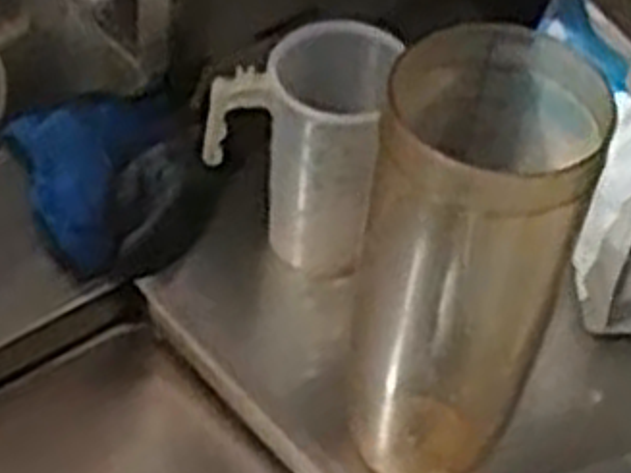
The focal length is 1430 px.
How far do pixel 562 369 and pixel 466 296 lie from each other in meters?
0.20

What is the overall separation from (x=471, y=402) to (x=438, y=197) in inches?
5.27

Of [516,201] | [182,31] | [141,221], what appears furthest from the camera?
[182,31]

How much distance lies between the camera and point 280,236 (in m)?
0.81

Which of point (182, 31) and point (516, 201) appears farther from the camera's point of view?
point (182, 31)

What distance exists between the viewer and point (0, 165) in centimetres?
84.2

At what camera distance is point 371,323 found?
636 millimetres

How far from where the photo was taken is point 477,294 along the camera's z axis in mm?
613

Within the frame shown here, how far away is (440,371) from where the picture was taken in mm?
645

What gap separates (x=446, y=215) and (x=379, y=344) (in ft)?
0.31

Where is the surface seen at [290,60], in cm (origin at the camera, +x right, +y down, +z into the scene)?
(-1.3, -9.1, 74.8)

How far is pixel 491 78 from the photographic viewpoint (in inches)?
23.80

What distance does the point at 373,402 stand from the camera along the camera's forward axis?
26.16 inches

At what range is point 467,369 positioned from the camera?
642 mm

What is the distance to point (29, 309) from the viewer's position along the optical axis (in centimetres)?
75.6

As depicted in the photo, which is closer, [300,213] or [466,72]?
[466,72]

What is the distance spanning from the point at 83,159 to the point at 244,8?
183 mm

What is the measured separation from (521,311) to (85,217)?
28.9 cm

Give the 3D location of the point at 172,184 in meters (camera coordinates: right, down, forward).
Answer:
(-0.078, -0.028, 0.779)

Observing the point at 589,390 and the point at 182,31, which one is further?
the point at 182,31

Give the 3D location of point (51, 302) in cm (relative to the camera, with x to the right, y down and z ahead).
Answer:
(-14.1, 3.5, 75.9)

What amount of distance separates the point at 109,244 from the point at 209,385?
0.10 metres

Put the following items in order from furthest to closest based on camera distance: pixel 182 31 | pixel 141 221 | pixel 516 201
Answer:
pixel 182 31 > pixel 141 221 > pixel 516 201
